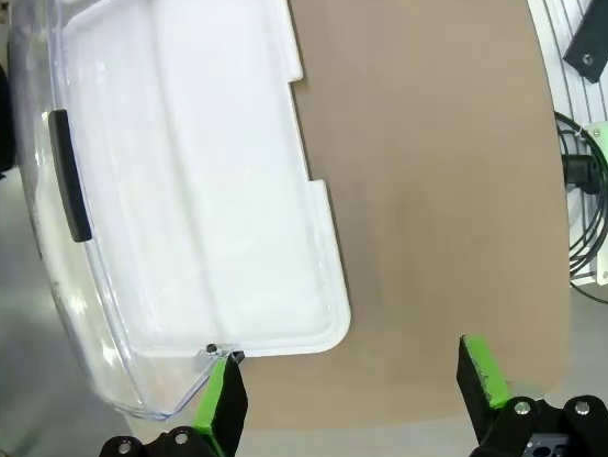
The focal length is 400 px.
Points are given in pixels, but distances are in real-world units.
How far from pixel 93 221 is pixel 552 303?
55.2 cm

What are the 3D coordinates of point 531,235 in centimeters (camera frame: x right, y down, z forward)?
(23.5, 0.6, 36.6)

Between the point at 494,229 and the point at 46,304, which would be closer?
the point at 494,229

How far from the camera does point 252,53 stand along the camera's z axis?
379 millimetres

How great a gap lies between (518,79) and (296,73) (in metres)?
0.22

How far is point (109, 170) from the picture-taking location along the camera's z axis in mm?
445

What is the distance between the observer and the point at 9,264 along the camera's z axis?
5.494 ft

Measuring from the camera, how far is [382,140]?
1.243 ft

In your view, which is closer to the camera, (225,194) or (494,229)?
(494,229)

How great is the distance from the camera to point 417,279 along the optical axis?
15.75 inches

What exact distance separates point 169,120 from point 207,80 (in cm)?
6.2

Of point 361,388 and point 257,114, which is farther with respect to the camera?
point 361,388

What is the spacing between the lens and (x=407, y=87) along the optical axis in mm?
363

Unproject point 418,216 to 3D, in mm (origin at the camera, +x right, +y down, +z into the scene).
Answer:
(115, -12, 387)

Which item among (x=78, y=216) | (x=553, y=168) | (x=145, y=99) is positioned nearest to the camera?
(x=78, y=216)

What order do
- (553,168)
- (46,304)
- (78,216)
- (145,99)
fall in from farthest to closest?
(46,304) > (145,99) > (553,168) > (78,216)

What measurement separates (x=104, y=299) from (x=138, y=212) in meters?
0.19

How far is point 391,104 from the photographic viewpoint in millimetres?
370

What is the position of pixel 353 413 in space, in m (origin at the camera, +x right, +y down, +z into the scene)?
(0.061, 0.226, 0.450)

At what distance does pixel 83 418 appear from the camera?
182.1 cm

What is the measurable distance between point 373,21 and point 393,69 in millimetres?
54

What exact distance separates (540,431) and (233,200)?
0.37 meters

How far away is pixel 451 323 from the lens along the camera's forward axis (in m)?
0.40
